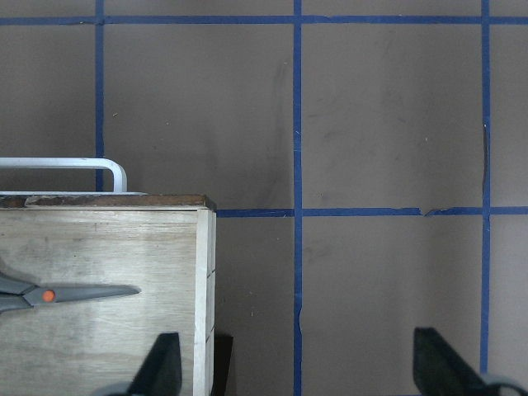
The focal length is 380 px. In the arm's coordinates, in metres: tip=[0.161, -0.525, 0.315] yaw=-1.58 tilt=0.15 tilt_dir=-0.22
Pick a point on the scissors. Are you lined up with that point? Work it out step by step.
Scissors: at (19, 294)
Where the gripper would land: (270, 255)
Offset right in the picture ≈ -0.235 m
Offset up in the picture ≈ -0.017 m
Picture right, in the arm's axes = (cos(yaw), sin(yaw)) = (cos(-1.58), sin(-1.58)) = (-0.009, -1.000)
Picture up, in the arm's axes = (-sin(yaw), cos(yaw)) = (1.000, -0.009)
Move = offset right * picture right + offset up * picture up = -0.235 * (-0.009, -1.000) + (-0.017) * (1.000, -0.009) = (-0.015, 0.235) m
New position = tip + move = (0.161, -0.525) + (-0.015, 0.235) = (0.146, -0.290) m
Distance to move = sqrt((-0.015)^2 + 0.235^2) = 0.235 m
Lined up (within 0.02 m)? 0.235 >= 0.02, so no
